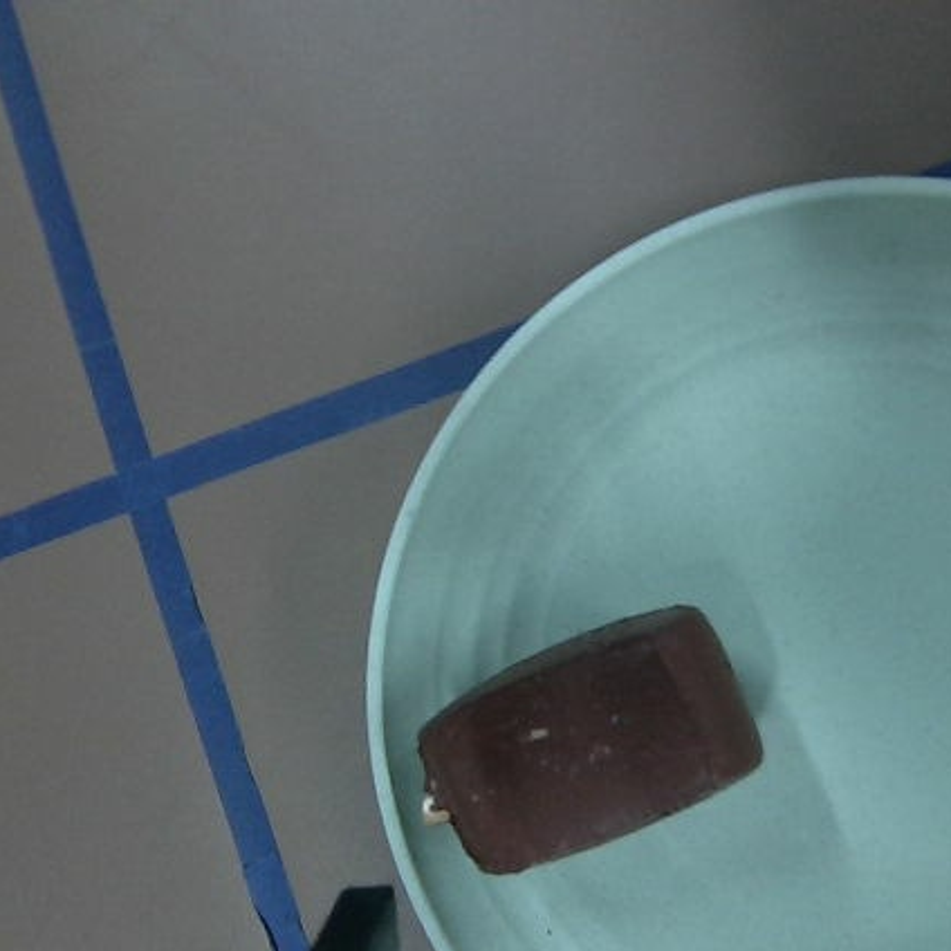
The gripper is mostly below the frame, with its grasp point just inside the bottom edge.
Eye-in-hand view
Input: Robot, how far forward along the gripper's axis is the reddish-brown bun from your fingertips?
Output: about 0.028 m
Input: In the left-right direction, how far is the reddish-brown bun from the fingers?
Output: left: 0.017 m
